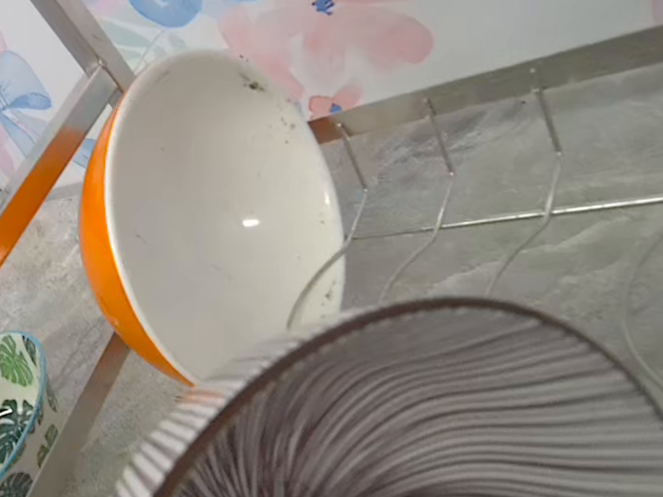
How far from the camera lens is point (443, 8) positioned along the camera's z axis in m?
0.401

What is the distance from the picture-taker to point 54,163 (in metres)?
0.230

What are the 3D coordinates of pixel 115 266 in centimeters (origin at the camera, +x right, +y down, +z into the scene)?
(-6.4, 0.5, 18.7)

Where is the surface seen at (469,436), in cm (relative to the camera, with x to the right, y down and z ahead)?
(2.3, 3.3, 13.4)

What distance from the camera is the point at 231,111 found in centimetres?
24.7

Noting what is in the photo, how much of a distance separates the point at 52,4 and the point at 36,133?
0.381 meters

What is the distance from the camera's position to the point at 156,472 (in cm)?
7.7

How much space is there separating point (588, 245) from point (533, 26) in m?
0.145

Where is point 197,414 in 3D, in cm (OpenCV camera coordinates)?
(-1.7, 2.0, 8.2)

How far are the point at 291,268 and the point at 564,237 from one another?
4.28 inches

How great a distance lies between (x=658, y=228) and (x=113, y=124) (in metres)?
0.204

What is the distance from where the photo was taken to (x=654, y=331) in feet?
0.872

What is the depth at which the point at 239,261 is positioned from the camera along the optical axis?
0.251 meters

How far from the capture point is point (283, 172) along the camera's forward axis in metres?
0.267

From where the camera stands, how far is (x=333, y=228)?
0.275 m

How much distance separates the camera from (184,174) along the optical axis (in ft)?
0.751

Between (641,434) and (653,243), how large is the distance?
16.5cm
